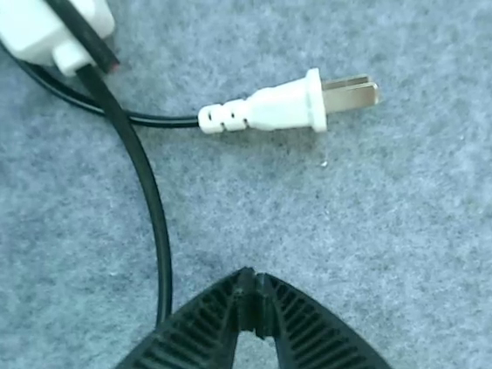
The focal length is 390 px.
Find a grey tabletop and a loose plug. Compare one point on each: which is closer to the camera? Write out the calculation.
Grey tabletop: at (453, 218), depth ≈ 14.2 cm
Loose plug: at (280, 105), depth ≈ 11.8 cm
Depths: 11.8 < 14.2
Closer to the camera: loose plug
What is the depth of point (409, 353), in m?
0.15
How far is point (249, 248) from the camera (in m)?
0.14
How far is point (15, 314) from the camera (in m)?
0.14
